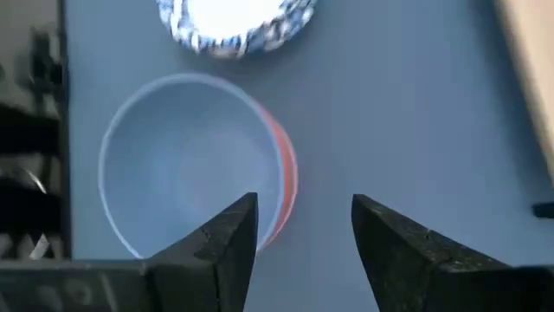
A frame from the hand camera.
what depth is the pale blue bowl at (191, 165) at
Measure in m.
About 0.298 m.
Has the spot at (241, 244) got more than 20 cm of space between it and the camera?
No
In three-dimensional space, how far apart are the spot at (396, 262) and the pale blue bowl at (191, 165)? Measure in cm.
I get 25.7 cm.
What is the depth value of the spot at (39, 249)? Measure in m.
That's 0.325 m.
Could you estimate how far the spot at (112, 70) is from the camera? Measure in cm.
Around 36.1 cm.
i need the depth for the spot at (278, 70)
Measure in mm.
Roughly 313 mm from the viewpoint.
